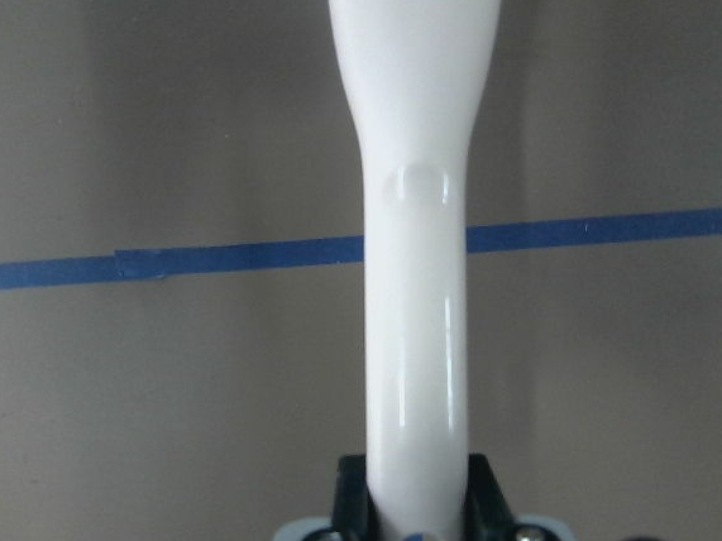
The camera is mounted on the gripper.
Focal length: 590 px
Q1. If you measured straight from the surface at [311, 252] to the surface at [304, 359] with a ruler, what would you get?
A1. roughly 42 millimeters

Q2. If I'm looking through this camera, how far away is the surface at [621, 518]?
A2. I'd say 243 millimeters.

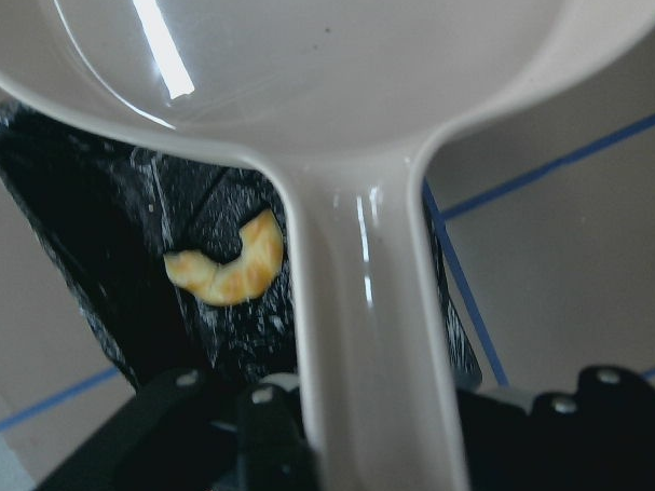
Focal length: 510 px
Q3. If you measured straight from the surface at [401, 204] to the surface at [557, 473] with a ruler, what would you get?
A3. roughly 68 millimeters

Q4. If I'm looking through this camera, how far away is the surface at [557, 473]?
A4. I'd say 86 millimeters.

